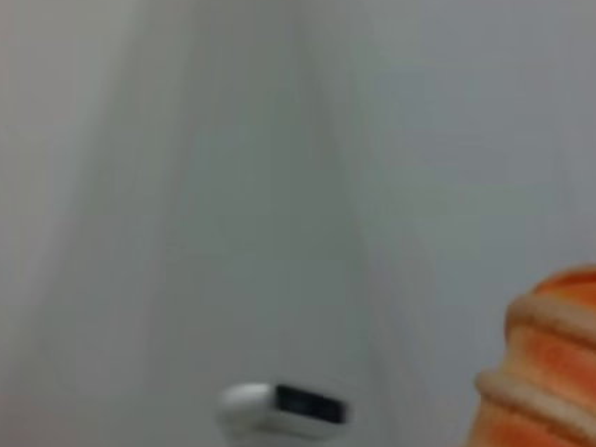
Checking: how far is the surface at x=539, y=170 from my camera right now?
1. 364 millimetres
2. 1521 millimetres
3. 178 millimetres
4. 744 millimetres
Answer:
4
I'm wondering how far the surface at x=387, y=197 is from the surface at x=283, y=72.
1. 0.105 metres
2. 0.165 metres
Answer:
2
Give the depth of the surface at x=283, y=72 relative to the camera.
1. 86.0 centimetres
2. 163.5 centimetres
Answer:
1
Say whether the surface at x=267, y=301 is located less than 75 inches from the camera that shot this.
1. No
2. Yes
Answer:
2
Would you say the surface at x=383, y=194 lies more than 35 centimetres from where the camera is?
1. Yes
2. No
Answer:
1
